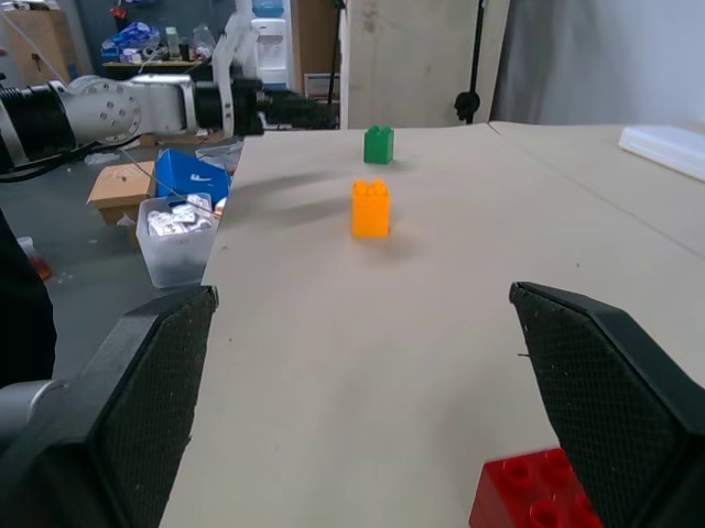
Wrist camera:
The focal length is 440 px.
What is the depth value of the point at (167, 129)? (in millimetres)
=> 417 mm.
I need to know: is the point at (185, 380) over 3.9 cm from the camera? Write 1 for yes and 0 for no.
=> 1
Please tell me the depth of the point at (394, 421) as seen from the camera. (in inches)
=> 8.2 in.
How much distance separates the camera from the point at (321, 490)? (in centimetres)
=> 17.8 cm.
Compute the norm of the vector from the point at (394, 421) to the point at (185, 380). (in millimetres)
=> 148 mm.
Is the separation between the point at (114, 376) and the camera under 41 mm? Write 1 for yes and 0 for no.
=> 0
